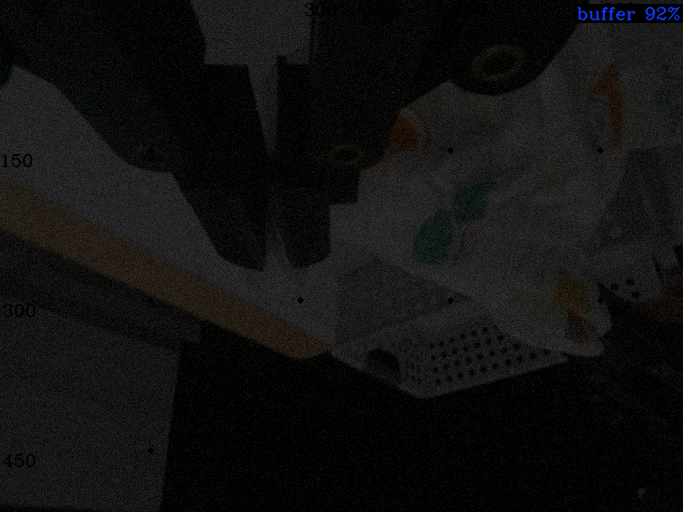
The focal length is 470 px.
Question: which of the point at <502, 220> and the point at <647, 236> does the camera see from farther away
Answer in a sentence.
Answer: Given the point at <502, 220> and the point at <647, 236>, the farther one from the lens is the point at <647, 236>.

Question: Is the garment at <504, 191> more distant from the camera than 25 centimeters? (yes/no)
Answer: No.

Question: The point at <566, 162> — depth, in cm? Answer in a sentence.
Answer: The point at <566, 162> sits 14.2 centimeters from the camera.

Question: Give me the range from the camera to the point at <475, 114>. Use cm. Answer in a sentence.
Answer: The depth at the point at <475, 114> is 12.9 centimeters.

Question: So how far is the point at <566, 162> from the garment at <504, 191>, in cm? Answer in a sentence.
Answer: The direct distance between the point at <566, 162> and the garment at <504, 191> works out to 2.3 centimeters.

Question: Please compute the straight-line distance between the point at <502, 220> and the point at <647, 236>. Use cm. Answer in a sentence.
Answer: distance from the point at <502, 220> to the point at <647, 236> is roughly 25.8 centimeters

